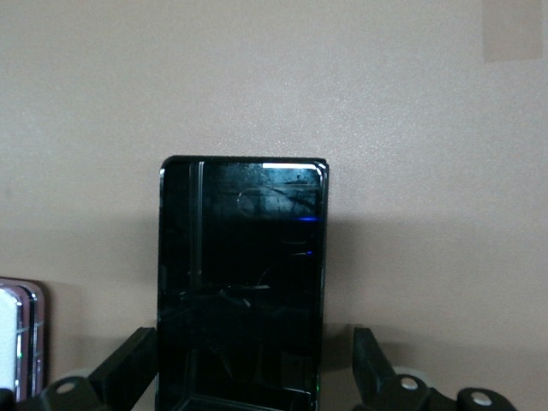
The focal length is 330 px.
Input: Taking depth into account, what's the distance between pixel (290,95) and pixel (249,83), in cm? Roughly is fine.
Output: ~2 centimetres
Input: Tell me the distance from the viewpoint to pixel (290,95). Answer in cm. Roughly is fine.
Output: ~14 centimetres
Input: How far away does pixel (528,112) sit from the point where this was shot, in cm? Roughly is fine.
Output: ~13 centimetres
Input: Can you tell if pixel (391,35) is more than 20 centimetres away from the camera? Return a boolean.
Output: False
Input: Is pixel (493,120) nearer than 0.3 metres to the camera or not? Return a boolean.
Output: True
